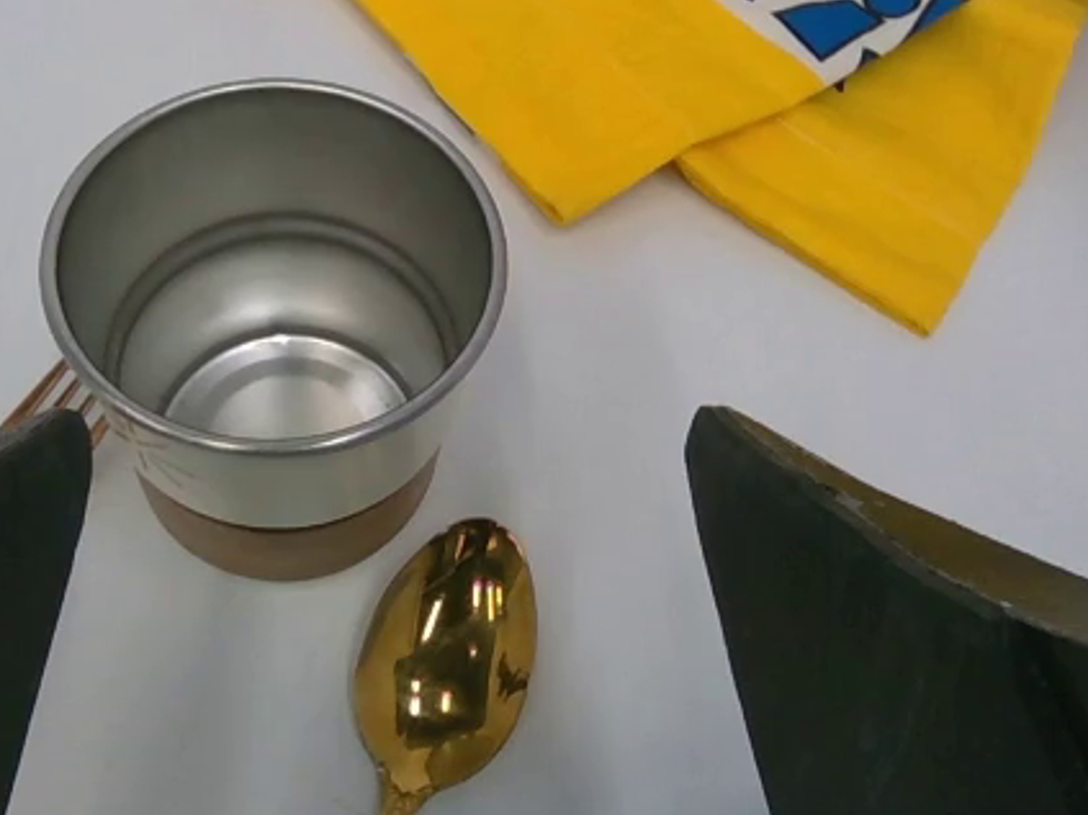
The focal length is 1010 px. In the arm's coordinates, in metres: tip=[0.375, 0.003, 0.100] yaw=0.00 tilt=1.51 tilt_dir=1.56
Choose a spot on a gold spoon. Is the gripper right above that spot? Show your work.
Gold spoon: pixel (446, 659)
Where the gripper would land: (387, 442)
Error right in the picture ≈ 0.014 m
Error up in the picture ≈ -0.015 m
Picture right, in the arm's axes = (cos(yaw), sin(yaw)) = (cos(0.00), sin(0.00)) = (1.000, 0.000)
Picture up, in the arm's axes = (-sin(yaw), cos(yaw)) = (0.000, 1.000)
Move = error right × picture right + error up × picture up = 0.014 × (1.000, 0.000) + (-0.015) × (0.000, 1.000) = (0.014, -0.015) m
Goal = tip + move = (0.375, 0.003) + (0.014, -0.015) = (0.389, -0.012) m
Length of the move = √(0.014² + (-0.015)²) = 0.021 m
Lined up (within 0.02 m)? 0.021 ≥ 0.02, so no
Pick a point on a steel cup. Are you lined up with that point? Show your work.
Steel cup: pixel (273, 317)
Where the gripper would land: (387, 442)
Error right in the picture ≈ -0.024 m
Error up in the picture ≈ 0.068 m
Picture right, in the arm's axes = (cos(yaw), sin(yaw)) = (cos(0.00), sin(0.00)) = (1.000, 0.000)
Picture up, in the arm's axes = (-sin(yaw), cos(yaw)) = (0.000, 1.000)
Move = error right × picture right + error up × picture up = -0.024 × (1.000, 0.000) + 0.068 × (0.000, 1.000) = (-0.024, 0.068) m
Goal = tip + move = (0.375, 0.003) + (-0.024, 0.068) = (0.351, 0.071) m
Length of the move = √((-0.024)² + 0.068²) = 0.072 m
Lined up (within 0.02 m)? 0.072 ≥ 0.02, so no
